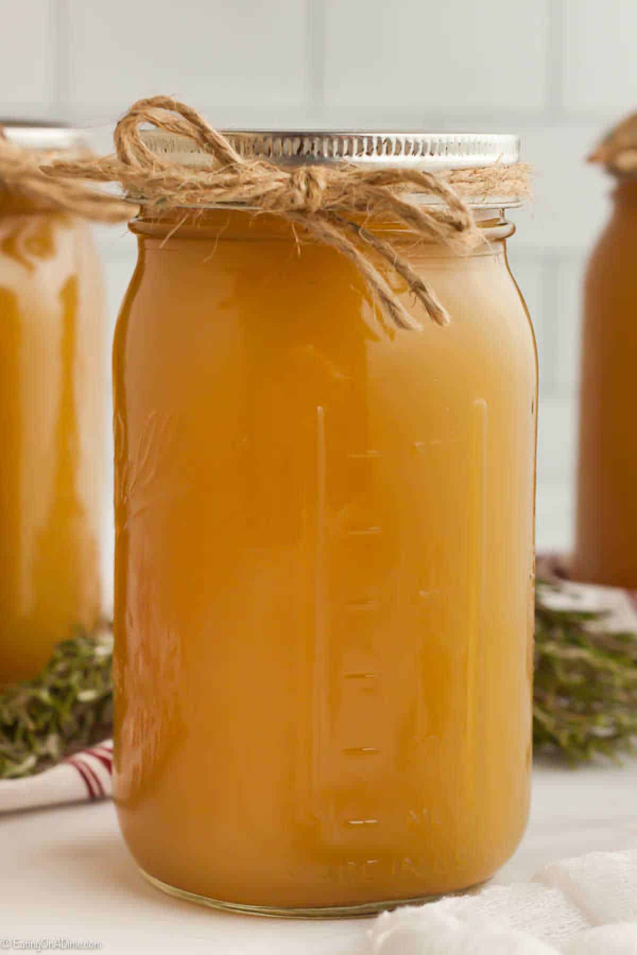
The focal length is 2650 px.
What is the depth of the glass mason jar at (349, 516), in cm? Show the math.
Endpoints: (285, 221), (285, 913)
Real size ≈ 14.8 cm
Size in the image = 913 - 221 = 692 px
Distance from the camera = focal length · real size / size in the image = 2650 · 14.8 / 692 = 56.7 cm
